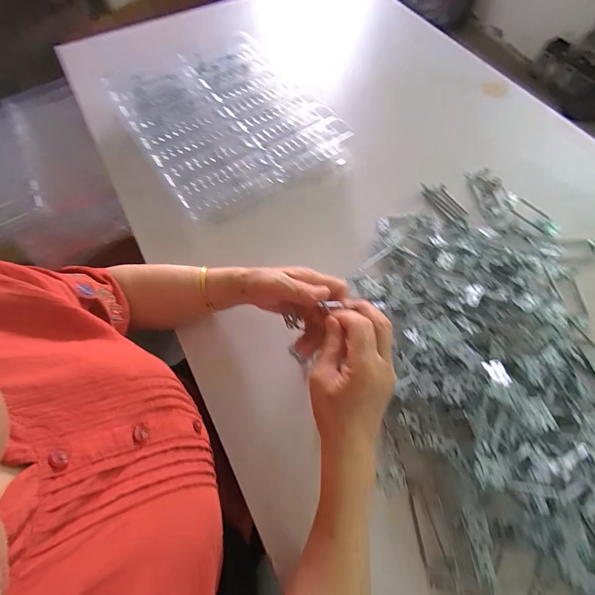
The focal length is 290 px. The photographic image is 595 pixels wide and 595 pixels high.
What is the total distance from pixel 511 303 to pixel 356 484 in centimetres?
33.9

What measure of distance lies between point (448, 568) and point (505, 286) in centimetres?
35.8

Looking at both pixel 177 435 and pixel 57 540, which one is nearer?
pixel 57 540

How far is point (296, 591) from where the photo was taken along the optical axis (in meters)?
0.254

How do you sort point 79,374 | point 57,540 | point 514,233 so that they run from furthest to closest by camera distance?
1. point 514,233
2. point 79,374
3. point 57,540

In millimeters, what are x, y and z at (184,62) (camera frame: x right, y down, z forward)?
(-243, -505, 626)

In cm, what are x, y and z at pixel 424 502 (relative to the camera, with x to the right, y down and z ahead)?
(15.0, 24.3, 34.4)

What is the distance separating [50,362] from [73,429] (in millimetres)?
59

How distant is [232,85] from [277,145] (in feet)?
0.713

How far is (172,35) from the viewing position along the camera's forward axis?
34.15 inches

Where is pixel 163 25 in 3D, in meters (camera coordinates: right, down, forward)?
(-0.392, -0.794, 0.851)

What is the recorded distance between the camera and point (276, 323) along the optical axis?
44.0 cm

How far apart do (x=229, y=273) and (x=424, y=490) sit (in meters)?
0.359

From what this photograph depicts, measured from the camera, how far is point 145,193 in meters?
0.557

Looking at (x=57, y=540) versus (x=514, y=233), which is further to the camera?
(x=514, y=233)

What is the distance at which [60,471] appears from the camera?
19.3 centimetres

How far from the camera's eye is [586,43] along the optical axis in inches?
58.91

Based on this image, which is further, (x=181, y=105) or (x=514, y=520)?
(x=181, y=105)

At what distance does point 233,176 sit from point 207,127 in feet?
0.512

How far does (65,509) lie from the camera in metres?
0.181

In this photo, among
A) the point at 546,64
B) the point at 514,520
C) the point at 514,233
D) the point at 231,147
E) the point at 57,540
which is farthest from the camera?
the point at 546,64

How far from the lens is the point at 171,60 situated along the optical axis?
0.644m

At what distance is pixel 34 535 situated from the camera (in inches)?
6.43
